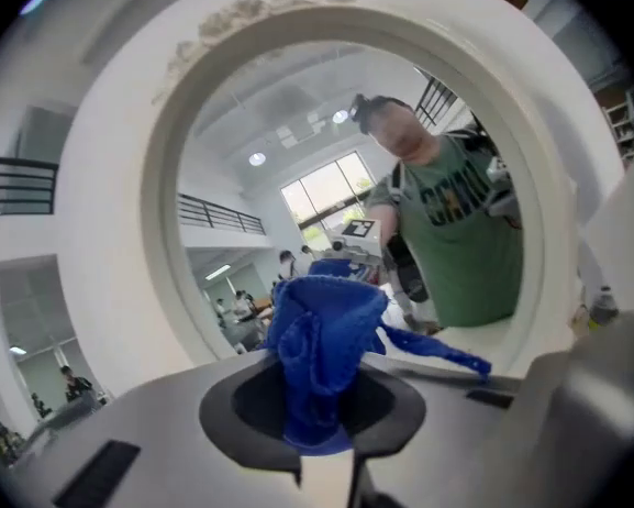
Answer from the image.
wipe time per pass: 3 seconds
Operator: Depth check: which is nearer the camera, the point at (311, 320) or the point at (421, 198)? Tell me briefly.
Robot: The point at (311, 320), I think.
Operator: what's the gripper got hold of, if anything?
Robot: a blue cloth
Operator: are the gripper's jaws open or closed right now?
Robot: the gripper is closed on something.
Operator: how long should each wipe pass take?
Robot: each wipe pass should take 3 seconds.
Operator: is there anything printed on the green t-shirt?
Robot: yes, it has big dark lettering across the chest.
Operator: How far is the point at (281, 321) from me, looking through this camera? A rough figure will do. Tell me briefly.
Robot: Close to 4 inches.
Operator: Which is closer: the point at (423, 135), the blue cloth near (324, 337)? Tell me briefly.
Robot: Going with the blue cloth near (324, 337).
